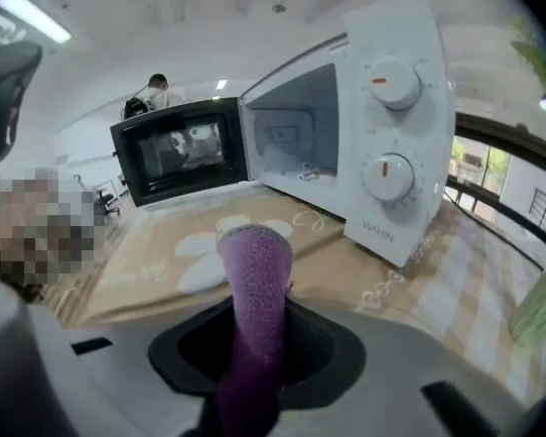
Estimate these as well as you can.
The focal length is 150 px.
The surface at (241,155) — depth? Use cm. About 40.2 centimeters.
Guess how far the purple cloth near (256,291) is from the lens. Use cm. About 8.0 centimeters.
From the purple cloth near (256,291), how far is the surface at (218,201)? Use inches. About 12.0 inches.
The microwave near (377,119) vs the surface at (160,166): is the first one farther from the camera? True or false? False.
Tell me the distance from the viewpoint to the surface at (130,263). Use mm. About 159 millimeters.
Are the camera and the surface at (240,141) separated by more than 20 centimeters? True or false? True.
